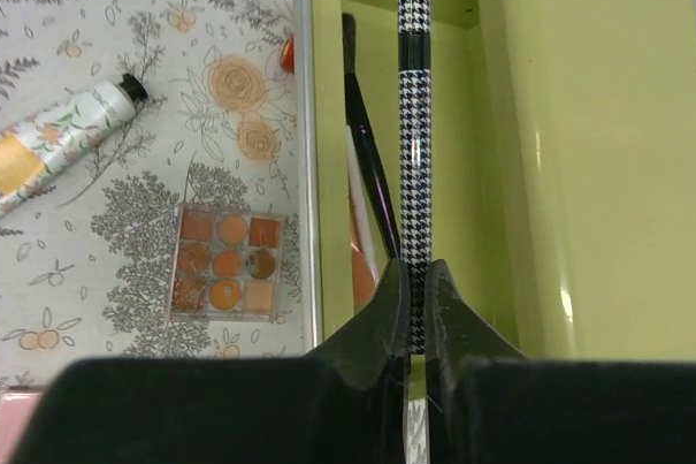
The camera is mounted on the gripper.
Does a leftward nudge carry the eyeshadow palette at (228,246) toward the centre or away from the centre of the image?

away from the centre

What sign is the eyeshadow palette's horizontal offset from centre if rightward counts as positive, positive or negative?

negative

